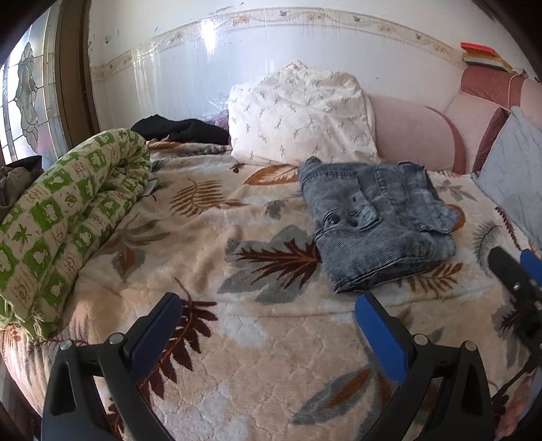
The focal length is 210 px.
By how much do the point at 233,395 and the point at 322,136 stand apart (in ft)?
1.62

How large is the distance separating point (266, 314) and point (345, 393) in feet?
0.35

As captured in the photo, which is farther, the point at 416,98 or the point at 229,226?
the point at 416,98

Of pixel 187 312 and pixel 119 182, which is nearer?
pixel 187 312

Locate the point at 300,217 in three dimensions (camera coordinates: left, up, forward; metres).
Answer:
(-0.046, 0.005, 0.319)

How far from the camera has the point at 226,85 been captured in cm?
73.0

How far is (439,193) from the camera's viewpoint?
391mm

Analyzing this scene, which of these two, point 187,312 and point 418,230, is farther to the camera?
point 418,230

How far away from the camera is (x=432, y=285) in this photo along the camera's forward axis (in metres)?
0.20

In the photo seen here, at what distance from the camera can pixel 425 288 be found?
190 mm

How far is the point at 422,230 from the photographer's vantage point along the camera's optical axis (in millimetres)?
215

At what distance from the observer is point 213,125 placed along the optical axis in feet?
1.85

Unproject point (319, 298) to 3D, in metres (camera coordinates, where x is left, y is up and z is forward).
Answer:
(-0.050, -0.079, 0.199)

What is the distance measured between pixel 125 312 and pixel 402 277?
32.3 cm

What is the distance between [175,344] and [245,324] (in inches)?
2.79

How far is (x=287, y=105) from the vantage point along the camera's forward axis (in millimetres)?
454

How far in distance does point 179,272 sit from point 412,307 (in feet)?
0.89

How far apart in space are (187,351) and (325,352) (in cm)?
12.1

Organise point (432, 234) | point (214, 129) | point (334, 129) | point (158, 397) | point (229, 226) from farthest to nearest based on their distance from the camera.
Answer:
point (214, 129), point (334, 129), point (229, 226), point (432, 234), point (158, 397)

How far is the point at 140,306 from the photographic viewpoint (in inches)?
7.05

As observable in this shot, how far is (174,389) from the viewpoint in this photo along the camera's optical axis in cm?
11.7

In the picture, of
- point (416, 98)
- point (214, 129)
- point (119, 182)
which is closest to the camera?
point (119, 182)

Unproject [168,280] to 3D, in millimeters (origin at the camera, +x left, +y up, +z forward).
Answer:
(119, -68, 215)
